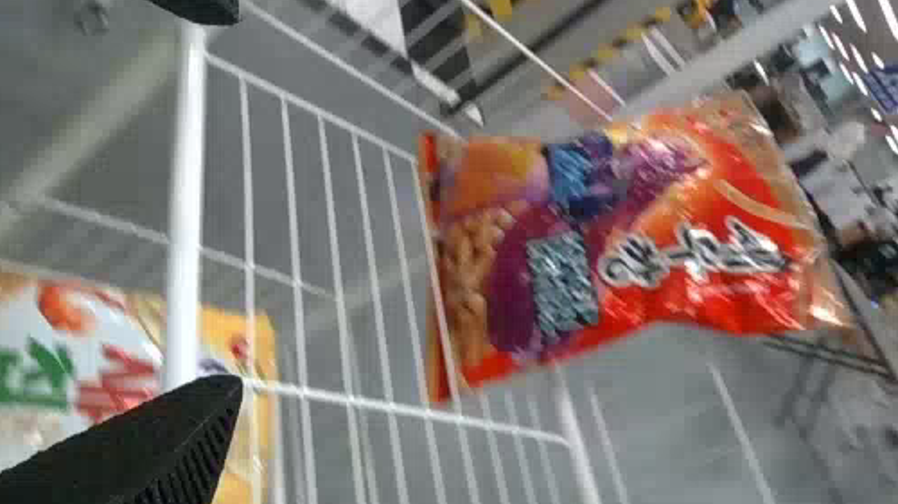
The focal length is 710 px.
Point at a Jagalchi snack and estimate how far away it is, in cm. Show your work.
Location: (674, 214)
Endpoints: (437, 267), (806, 198)
Span in pixels = sqrt((806 - 437)^2 + (267 - 198)^2) = 375 px
True span ≈ 20.5 cm
Depth = focal length * true span / span in pixels = 710 * 20.5 / 375 = 38.8 cm
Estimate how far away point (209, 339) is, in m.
0.515
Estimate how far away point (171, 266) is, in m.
0.264
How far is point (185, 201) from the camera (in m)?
0.280
